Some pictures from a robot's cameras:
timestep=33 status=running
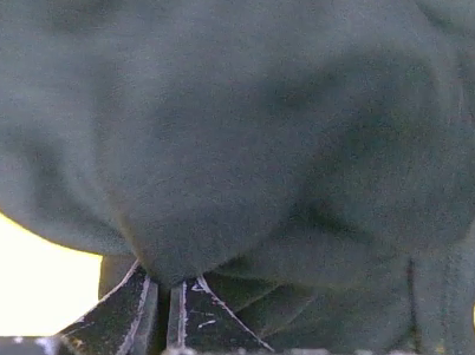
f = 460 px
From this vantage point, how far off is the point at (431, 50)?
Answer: 6.7 inches
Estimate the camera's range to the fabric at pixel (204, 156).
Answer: 5.6 inches
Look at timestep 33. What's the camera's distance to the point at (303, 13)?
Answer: 6.2 inches
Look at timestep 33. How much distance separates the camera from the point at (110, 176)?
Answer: 5.3 inches
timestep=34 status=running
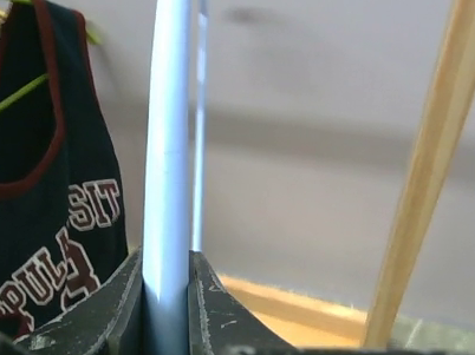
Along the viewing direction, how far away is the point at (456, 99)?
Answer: 8.7 inches
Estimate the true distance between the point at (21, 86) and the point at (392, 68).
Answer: 13.7 inches
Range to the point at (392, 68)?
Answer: 17.3 inches
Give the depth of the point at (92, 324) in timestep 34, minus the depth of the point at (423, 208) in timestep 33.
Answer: -3.8 inches
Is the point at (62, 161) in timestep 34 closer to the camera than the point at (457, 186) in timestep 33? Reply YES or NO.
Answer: NO
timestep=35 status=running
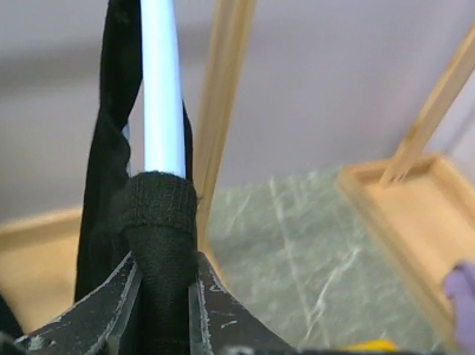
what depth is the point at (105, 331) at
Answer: 3.1 inches
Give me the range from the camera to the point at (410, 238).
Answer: 34.0 inches
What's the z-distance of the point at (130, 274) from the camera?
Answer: 4.5 inches
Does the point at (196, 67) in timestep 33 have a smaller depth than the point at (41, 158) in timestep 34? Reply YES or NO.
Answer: YES
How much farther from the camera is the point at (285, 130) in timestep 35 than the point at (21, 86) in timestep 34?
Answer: 15.8 inches
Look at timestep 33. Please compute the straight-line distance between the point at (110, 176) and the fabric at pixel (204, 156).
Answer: 1.1 inches
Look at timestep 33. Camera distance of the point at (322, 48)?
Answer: 6.2 inches
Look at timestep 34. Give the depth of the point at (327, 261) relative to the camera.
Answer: 25.1 inches
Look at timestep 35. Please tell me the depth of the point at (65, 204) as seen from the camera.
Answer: 29.4 inches
